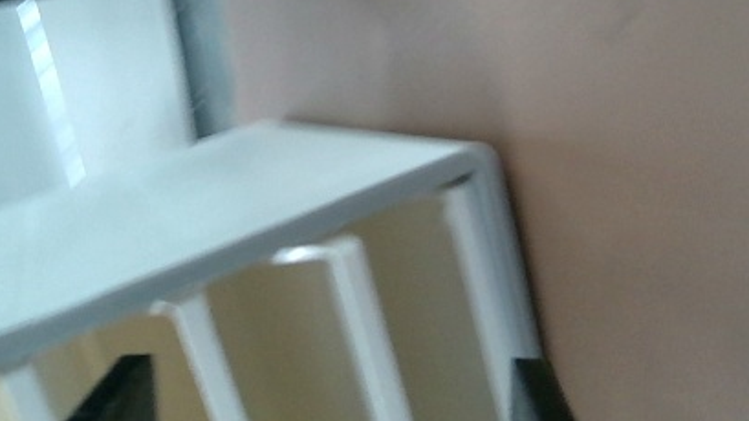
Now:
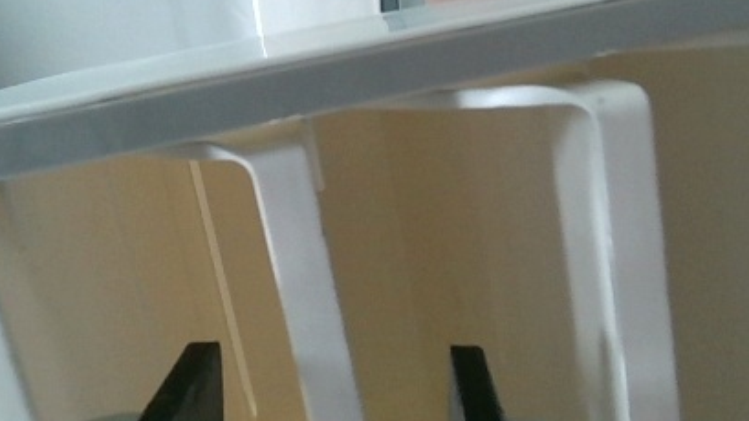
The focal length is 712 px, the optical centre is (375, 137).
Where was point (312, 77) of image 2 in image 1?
[201, 267]
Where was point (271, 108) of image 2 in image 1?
[183, 285]
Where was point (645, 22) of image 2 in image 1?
[355, 208]
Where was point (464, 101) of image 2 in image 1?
[275, 261]
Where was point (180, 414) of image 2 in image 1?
on the gripper
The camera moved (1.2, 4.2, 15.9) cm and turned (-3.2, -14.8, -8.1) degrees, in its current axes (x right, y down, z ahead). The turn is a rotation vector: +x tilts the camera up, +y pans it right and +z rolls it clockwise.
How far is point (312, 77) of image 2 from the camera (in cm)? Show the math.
Match in image 1: (201, 267)
Lens distortion: small
Corrected for the turn = (201, 267) rotated by (3.2, 14.8, 8.1) degrees = (375, 211)
Disparity in y = 211 - 77 = 134 px
Pixels from centre = 211 - 137 = 74 px
Depth = (focal length * move down - pixels from centre * move ahead) / disparity = (712 * 4.2 - 74 * 15.9) / 134 = (2990.4 - 1176.6) / 134 = 1813.8 / 134 = 13.5 cm
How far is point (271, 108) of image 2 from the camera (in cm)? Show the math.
Match in image 1: (183, 285)
Lens distortion: small
Corrected for the turn = (183, 285) rotated by (3.2, 14.8, 8.1) degrees = (357, 225)
Disparity in y = 225 - 108 = 117 px
Pixels from centre = 225 - 137 = 88 px
Depth = (focal length * move down - pixels from centre * move ahead) / disparity = (712 * 4.2 - 88 * 15.9) / 117 = (2990.4 - 1399.2) / 117 = 1591.2 / 117 = 13.6 cm
